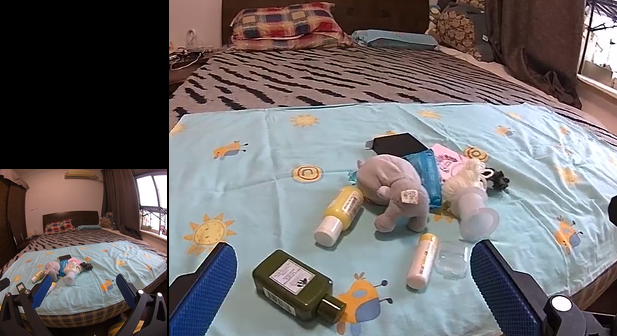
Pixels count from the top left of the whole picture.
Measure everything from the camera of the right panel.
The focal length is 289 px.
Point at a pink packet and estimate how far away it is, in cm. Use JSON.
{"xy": [448, 159], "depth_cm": 41.4}
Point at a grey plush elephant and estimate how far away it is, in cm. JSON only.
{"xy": [395, 194], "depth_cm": 29.8}
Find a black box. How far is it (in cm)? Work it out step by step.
Pixel: (397, 143)
Opposite edges: (370, 149), (421, 142)
Apparent size = sqrt((421 - 370)**2 + (149 - 142)**2) = 51 px
Physical size ~ 8.6 cm
Depth = focal length * physical size / apparent size = 289 * 8.6 / 51 = 48.7 cm
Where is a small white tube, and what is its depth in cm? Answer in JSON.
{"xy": [422, 260], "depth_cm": 25.7}
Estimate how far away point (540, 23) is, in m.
1.139
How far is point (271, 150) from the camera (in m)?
0.466
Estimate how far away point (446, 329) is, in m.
0.217
